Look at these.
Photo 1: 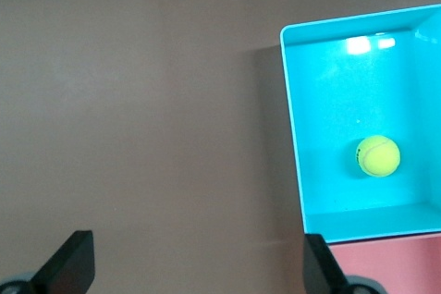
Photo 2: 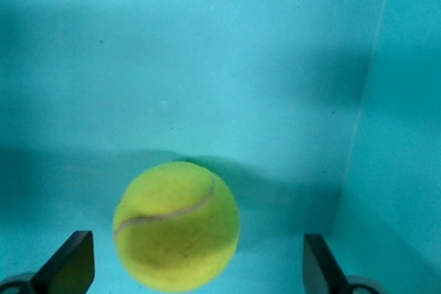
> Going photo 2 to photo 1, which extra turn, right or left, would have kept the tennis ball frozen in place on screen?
right
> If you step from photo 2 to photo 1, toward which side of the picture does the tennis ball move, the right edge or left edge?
right edge
